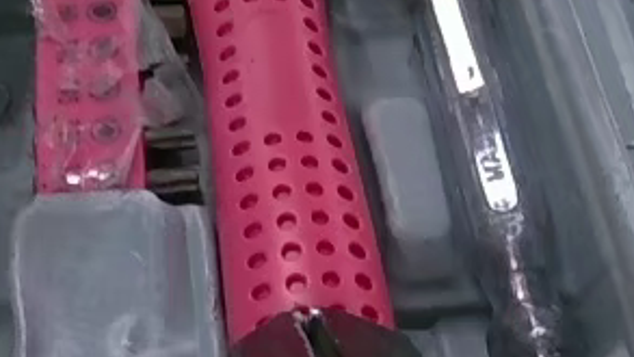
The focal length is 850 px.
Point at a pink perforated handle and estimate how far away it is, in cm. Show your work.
Pixel: (288, 120)
Edges: (209, 135), (346, 119)
Size in pixels = √((346 − 209)² + (135 − 119)²) = 138 px
Physical size ≈ 2.0 cm
Distance from the camera = focal length × physical size ÷ size in pixels = 850 × 2.0 ÷ 138 = 12.3 cm
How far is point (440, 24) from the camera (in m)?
0.135
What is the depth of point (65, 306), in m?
0.115
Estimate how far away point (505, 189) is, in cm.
12.2
